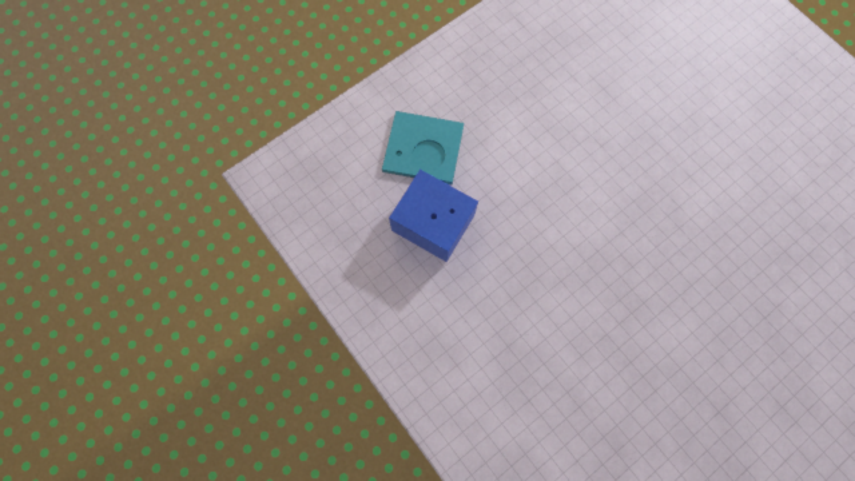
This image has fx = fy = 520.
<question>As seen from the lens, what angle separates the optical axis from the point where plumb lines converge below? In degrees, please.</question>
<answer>About 16°.</answer>
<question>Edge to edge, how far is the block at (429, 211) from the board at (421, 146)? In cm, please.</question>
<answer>About 0.7 cm.</answer>
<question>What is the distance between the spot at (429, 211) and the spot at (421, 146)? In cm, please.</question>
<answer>About 10.4 cm.</answer>
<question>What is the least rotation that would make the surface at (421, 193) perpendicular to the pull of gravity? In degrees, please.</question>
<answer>About 0°.</answer>
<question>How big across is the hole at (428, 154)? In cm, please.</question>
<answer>About 3.8 cm.</answer>
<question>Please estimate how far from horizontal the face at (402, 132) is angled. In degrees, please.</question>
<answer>About 0°.</answer>
